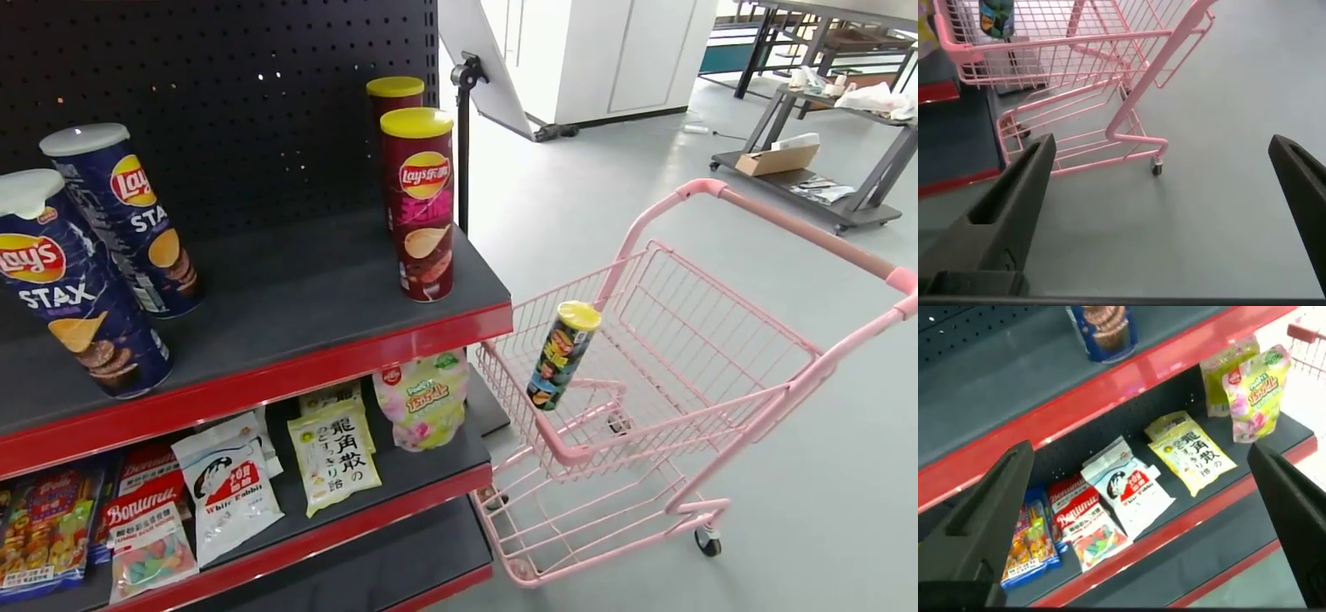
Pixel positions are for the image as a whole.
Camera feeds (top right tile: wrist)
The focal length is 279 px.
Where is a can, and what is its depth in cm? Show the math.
Location: (996, 17)
Opposite edges: (980, 19), (1013, 19)
Size in pixels = 1013 - 980 = 33 px
Actual size ≈ 6.1 cm
Distance from the camera = focal length × actual size / size in pixels = 279 × 6.1 / 33 = 51.6 cm
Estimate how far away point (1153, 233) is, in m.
1.103
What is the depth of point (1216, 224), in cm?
118.9
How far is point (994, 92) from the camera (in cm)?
118.3
